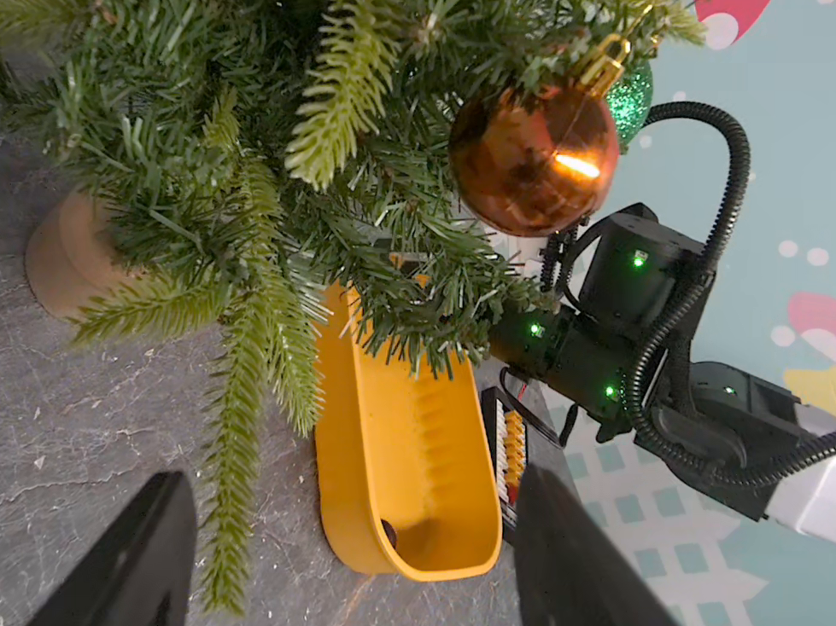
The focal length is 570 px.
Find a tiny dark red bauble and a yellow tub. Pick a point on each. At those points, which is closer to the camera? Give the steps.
Tiny dark red bauble: pixel (534, 149), depth: about 15.5 cm
Yellow tub: pixel (402, 458), depth: about 50.8 cm
Comparison: 15.5 < 50.8
Closer: tiny dark red bauble
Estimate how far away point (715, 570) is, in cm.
68.5
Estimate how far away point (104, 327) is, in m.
0.17
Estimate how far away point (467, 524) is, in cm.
48.6
